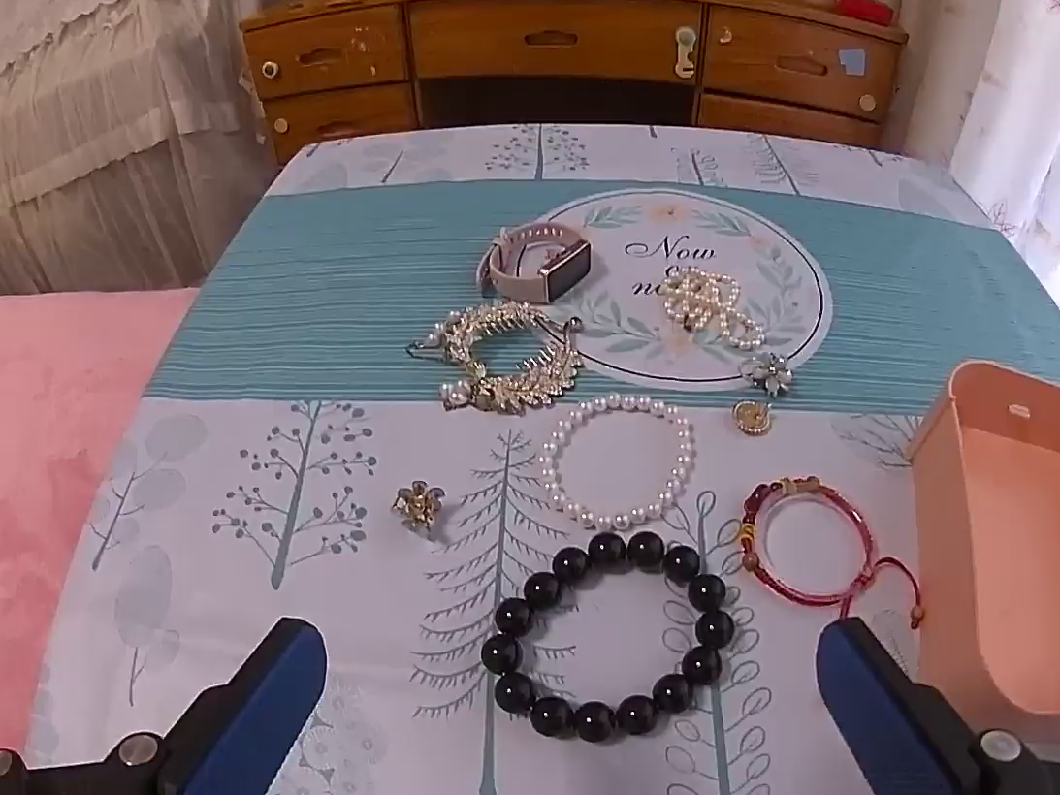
[request] how wide the watch @ (x=565, y=268) is?
(A) 6.3 cm (B) 2.9 cm
[reply] (A) 6.3 cm
[request] Is the watch @ (x=565, y=268) or the peach box @ (x=1034, y=521) the nearer one?
(A) the watch (B) the peach box
[reply] (B) the peach box
